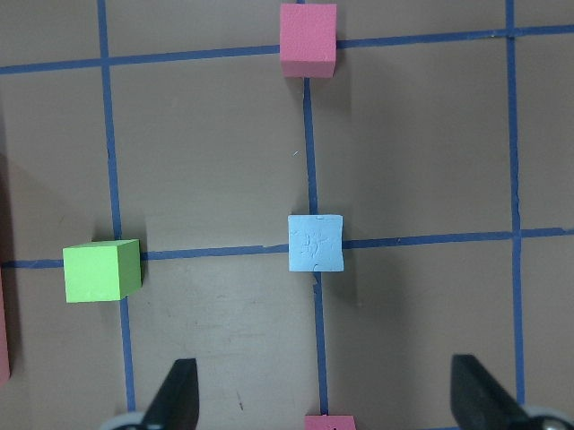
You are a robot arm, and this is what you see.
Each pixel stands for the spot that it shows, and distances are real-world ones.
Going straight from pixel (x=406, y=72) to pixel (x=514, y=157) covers 6.4 inches.
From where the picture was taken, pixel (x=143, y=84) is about 19.9 inches away.
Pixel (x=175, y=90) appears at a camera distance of 19.8 inches.
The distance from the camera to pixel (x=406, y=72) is 19.4 inches.
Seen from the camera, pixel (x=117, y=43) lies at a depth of 19.8 inches.
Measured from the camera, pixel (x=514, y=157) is 19.5 inches away.
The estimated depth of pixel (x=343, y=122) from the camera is 19.7 inches.
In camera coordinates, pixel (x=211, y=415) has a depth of 20.4 inches.
